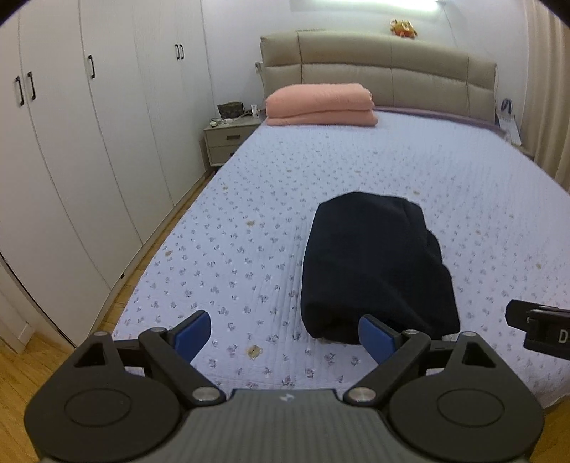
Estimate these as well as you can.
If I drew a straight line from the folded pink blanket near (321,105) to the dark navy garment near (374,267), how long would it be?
1.20 metres
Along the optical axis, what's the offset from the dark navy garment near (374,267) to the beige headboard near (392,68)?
1.09 metres
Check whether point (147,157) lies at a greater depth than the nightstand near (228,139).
No
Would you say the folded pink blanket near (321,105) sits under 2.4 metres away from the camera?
Yes
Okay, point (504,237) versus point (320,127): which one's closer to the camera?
Point (504,237)
